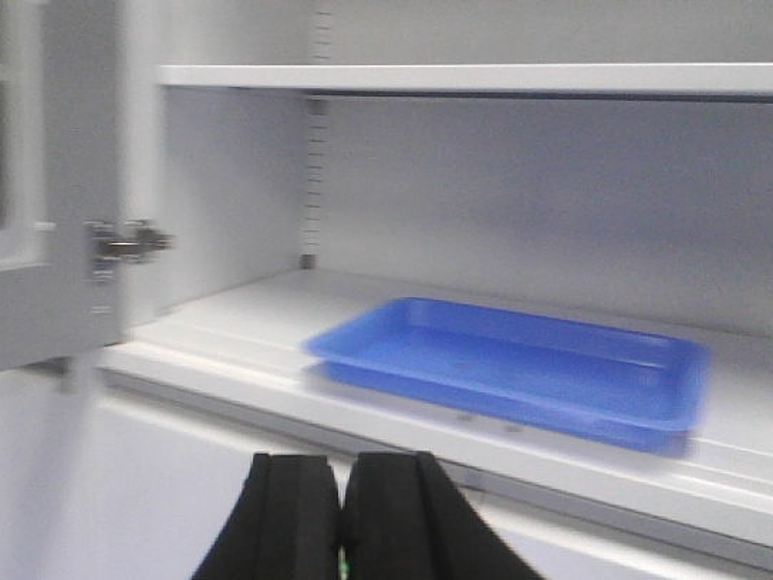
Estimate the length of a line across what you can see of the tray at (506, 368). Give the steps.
True size ≈ 32.4 cm
Edges: (317, 336), (698, 401)
Size in the image = √((698 - 317)² + (401 - 336)²) = 387 px
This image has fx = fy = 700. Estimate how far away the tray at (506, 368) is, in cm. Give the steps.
Depth = focal length · true size / size in the image = 700 · 32.4 / 387 = 58.6 cm
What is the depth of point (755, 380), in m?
0.650
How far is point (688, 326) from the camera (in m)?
0.864
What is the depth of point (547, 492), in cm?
53.4
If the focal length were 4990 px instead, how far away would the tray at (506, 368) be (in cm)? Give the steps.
Depth = focal length · true size / size in the image = 4990 · 32.4 / 387 = 417.8 cm
